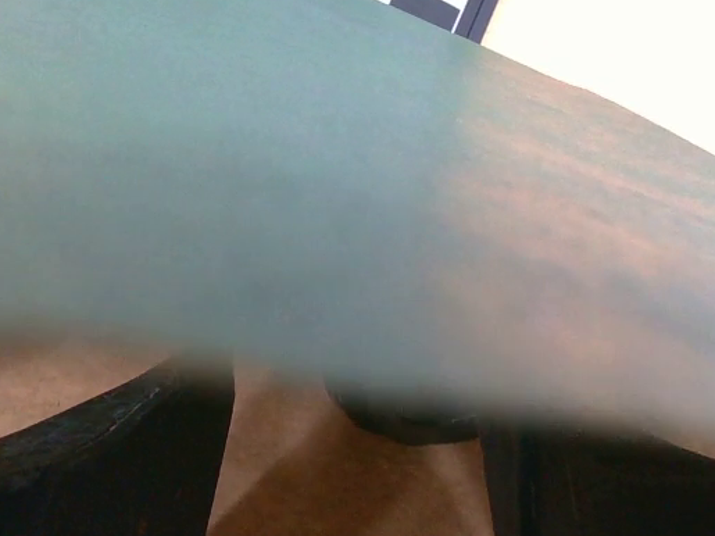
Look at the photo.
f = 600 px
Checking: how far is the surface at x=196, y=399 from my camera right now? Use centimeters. 12.1 cm.
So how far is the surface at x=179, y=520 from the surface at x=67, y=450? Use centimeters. 3.9 cm.
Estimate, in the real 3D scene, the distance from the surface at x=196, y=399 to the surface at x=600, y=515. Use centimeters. 8.3 cm.
